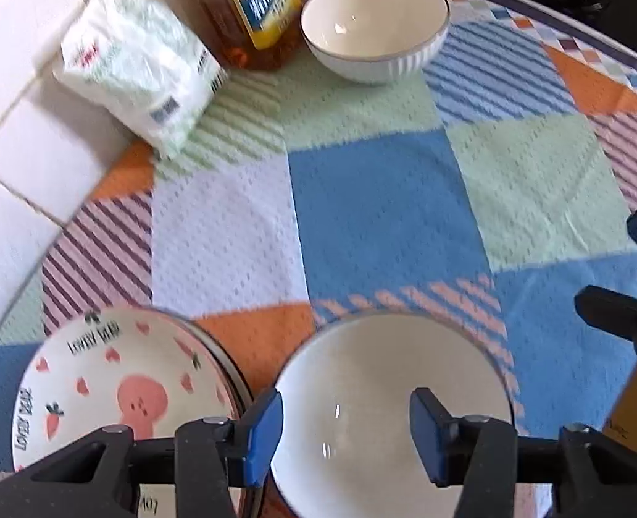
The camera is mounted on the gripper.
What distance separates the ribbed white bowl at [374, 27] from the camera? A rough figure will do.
14 in
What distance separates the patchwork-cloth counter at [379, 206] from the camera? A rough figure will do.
13 in
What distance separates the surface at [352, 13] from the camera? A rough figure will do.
14 in
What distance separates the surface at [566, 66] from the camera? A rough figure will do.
14 in
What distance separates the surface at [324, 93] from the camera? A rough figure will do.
15 in
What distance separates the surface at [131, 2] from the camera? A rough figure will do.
12 in
